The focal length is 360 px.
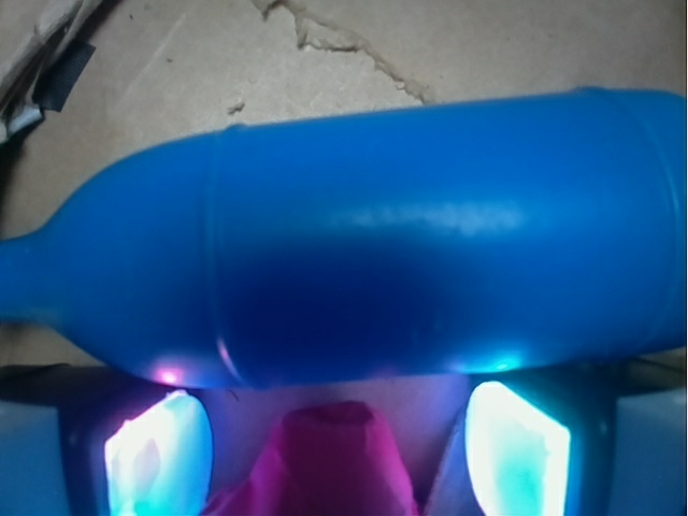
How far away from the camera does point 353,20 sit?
61 millimetres

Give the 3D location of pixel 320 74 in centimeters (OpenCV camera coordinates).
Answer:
(-0.1, -3.3, 6.1)

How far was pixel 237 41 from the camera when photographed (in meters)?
0.061

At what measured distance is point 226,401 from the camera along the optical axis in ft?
0.222

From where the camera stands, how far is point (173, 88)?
0.061 m

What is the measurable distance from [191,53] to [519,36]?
5.8 centimetres

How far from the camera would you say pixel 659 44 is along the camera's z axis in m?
0.057

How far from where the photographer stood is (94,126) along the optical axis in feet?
0.198

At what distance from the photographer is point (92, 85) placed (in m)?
0.060

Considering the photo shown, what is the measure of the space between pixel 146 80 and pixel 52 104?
19 mm

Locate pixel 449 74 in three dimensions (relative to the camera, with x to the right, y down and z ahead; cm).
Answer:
(2.1, -3.3, 6.0)

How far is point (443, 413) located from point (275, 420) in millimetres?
32

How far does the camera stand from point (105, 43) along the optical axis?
0.196 feet

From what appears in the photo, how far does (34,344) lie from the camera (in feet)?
0.223

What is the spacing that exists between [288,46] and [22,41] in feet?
0.167

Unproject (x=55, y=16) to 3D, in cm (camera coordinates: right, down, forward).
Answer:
(-4.8, -4.4, 5.5)
